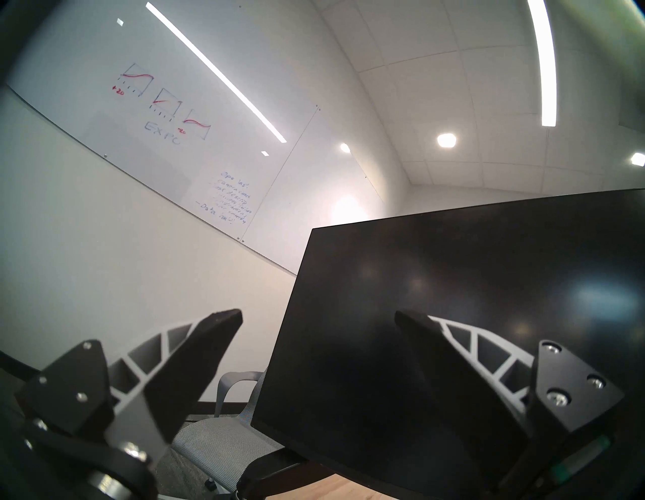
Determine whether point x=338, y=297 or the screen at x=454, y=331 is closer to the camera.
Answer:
Looking at point x=338, y=297 and the screen at x=454, y=331, the camera sits closer to the screen at x=454, y=331.
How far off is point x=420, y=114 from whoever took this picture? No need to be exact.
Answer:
Looking through the camera, point x=420, y=114 is about 227 centimeters away.
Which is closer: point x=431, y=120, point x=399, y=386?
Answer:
Looking at point x=431, y=120 and point x=399, y=386, what sits nearer the lens is point x=399, y=386.
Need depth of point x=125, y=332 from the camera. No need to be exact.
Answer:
The range from the camera to point x=125, y=332 is 119 centimeters.
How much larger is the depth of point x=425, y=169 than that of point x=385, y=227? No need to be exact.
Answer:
Along the optical axis, point x=425, y=169 is offset behind point x=385, y=227 by 252 centimeters.
